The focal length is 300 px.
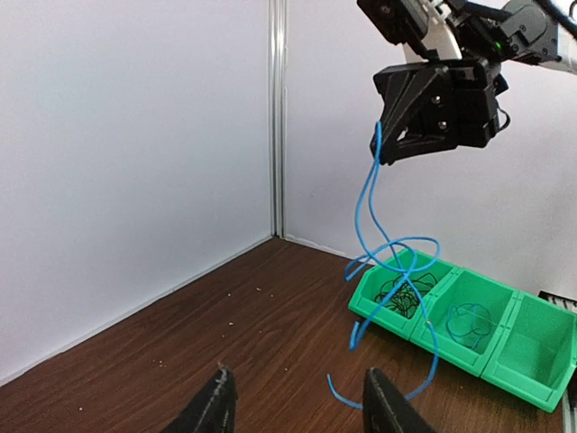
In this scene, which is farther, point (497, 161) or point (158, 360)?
point (497, 161)

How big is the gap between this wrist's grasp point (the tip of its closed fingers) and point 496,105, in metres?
0.233

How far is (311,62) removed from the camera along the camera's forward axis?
66.1 cm

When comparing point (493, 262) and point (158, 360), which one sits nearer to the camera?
point (158, 360)

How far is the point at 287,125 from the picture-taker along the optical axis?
29.86 inches

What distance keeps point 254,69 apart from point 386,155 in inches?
23.60

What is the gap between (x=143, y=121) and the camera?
47.2cm

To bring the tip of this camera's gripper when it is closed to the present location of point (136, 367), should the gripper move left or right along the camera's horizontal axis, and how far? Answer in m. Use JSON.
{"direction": "left", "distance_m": 0.238}

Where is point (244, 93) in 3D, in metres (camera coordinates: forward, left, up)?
(0.660, 0.121, 0.310)

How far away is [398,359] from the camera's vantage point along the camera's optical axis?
1.324 feet

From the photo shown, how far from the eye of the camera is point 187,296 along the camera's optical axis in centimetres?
55.4

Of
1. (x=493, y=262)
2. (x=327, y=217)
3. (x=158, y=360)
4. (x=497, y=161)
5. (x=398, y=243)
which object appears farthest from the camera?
(x=327, y=217)

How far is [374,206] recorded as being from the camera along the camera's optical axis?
0.691 m

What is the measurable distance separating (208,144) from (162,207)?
0.165m

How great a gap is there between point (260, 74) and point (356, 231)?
45.4 centimetres

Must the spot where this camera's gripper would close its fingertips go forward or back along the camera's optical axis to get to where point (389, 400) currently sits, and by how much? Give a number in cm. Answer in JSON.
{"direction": "back", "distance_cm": 2.3}

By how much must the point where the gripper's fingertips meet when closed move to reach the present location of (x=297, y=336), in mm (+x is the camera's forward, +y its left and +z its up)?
(367, -2, -122)

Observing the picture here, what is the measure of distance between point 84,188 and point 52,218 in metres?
0.073

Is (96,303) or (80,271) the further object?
(96,303)

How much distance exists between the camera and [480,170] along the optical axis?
1.741 ft

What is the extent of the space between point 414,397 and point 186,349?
13.30 inches

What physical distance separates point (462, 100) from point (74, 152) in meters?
0.508

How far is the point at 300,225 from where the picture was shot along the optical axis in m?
0.832

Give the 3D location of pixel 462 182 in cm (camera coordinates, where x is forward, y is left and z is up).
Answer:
(56.0, -34.3, 8.9)

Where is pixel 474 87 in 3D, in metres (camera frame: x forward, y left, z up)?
(0.181, -0.131, 0.101)

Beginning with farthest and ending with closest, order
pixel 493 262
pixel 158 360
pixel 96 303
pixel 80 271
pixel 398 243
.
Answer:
pixel 398 243 > pixel 493 262 > pixel 96 303 > pixel 80 271 > pixel 158 360

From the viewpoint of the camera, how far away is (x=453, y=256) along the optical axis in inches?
24.20
